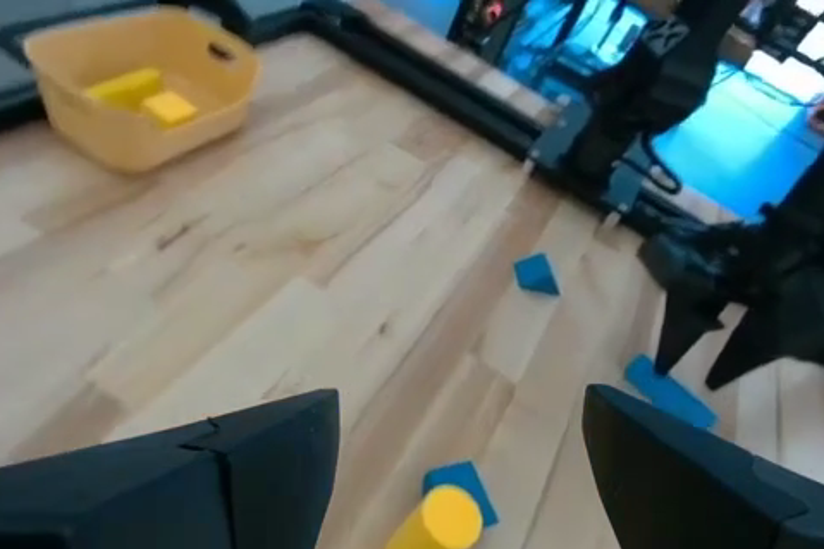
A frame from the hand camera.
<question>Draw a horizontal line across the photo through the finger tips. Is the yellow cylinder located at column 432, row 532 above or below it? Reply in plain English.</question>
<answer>The yellow cylinder located at column 432, row 532 appears below the finger tips in the photo.</answer>
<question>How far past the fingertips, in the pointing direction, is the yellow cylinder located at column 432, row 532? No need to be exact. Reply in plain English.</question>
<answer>11 centimetres along the approach axis.</answer>
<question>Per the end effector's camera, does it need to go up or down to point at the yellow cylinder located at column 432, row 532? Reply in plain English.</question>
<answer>Camera frame says down.</answer>
